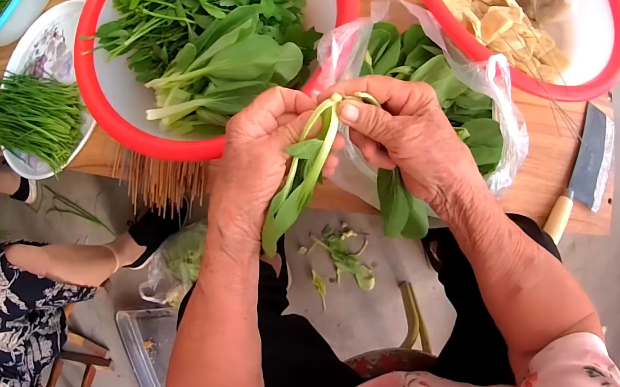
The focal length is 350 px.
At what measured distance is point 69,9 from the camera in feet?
1.662

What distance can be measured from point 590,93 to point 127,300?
3.480 feet

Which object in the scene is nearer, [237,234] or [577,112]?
[237,234]

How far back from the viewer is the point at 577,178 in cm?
41.7

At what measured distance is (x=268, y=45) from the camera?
1.117ft

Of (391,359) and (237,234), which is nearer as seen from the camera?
(237,234)

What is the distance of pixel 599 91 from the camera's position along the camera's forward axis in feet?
1.040

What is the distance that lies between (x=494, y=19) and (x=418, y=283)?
563 millimetres

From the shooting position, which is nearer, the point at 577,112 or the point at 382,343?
the point at 577,112

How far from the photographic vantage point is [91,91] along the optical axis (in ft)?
1.166

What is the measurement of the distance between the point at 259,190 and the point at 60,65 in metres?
0.571

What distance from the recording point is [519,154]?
27.6 cm

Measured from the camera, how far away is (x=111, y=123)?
1.160 feet

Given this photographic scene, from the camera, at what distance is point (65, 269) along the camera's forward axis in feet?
1.357

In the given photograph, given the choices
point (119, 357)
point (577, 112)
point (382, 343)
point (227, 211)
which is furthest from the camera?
point (119, 357)

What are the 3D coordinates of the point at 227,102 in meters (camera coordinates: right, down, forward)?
(-0.088, -0.096, 0.350)

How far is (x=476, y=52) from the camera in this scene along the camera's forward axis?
331 mm

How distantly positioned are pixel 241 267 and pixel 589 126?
55.5 centimetres

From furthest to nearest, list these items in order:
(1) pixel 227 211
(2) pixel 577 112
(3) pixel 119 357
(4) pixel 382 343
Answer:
(3) pixel 119 357
(4) pixel 382 343
(2) pixel 577 112
(1) pixel 227 211

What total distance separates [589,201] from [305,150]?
1.566 feet

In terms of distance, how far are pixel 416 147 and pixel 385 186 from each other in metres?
0.073

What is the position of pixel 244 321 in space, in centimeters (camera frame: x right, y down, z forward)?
(-5.5, 10.8, 27.3)

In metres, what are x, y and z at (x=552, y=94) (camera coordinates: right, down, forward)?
(0.278, -0.108, 0.313)
